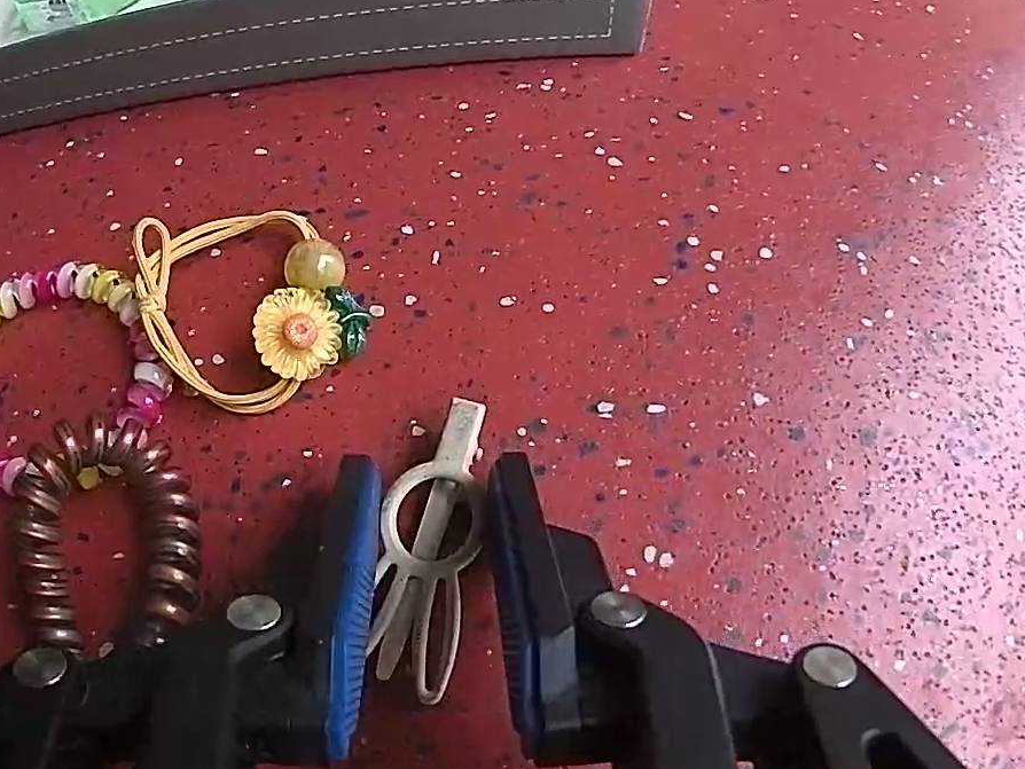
For grasp planning: is the width of the flower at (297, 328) more than 4 cm? True or false? -> false
Does the flower have to shift right or left so it's in the horizontal middle of the photo? -> right
